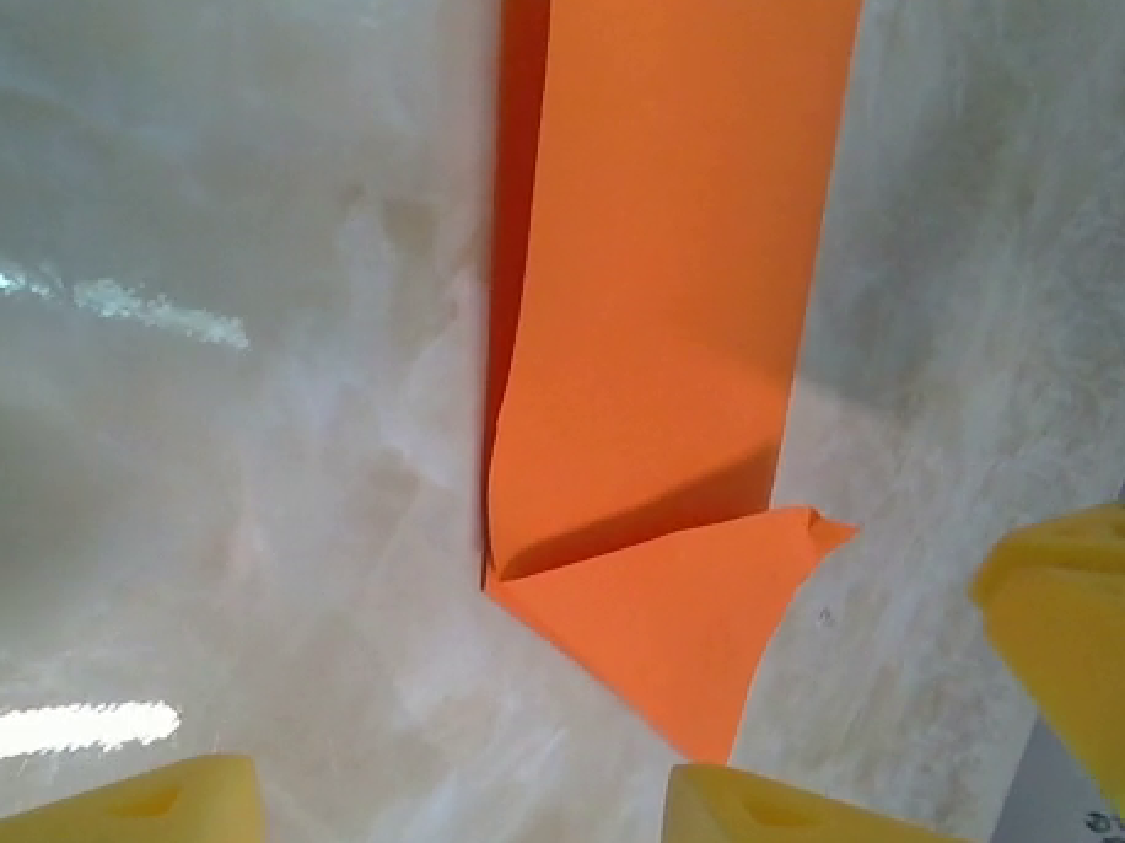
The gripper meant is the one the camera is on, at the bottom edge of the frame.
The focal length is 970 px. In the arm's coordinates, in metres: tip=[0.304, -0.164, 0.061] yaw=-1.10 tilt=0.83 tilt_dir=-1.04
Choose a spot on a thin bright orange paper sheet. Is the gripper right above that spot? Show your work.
Thin bright orange paper sheet: at (671, 77)
Where the gripper would land: (193, 623)
Offset right in the image ≈ 0.096 m
Offset up in the image ≈ 0.062 m
Image right, in the arm's axes = (cos(yaw), sin(yaw)) = (cos(-1.10), sin(-1.10)) = (0.454, -0.891)
Image up, in the arm's axes = (-sin(yaw), cos(yaw)) = (0.891, 0.454)
Move = offset right × image right + offset up × image up = 0.096 × (0.454, -0.891) + 0.062 × (0.891, 0.454) = (0.099, -0.057) m
Target = tip + move = (0.304, -0.164) + (0.099, -0.057) = (0.403, -0.221) m
Length of the move = √(0.099² + (-0.057)²) = 0.114 m
Lined up (within 0.02 m)? 0.114 ≥ 0.02, so no
